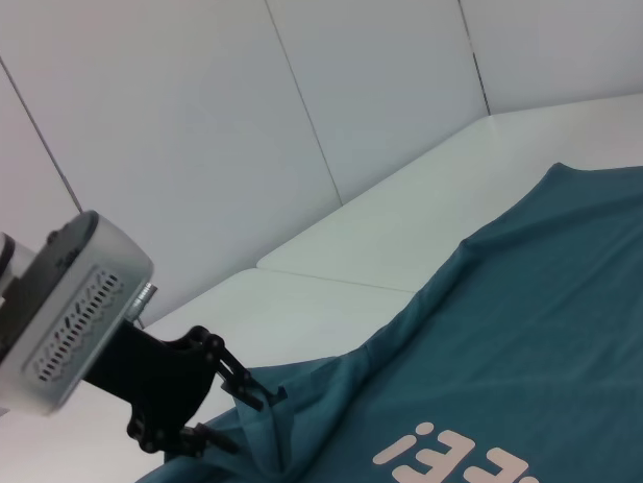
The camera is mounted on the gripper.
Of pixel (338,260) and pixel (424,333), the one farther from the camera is pixel (338,260).
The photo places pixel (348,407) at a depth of 515 millimetres.
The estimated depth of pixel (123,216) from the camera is 874 millimetres.
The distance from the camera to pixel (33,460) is 648 millimetres.
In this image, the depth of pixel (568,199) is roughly 727 millimetres.
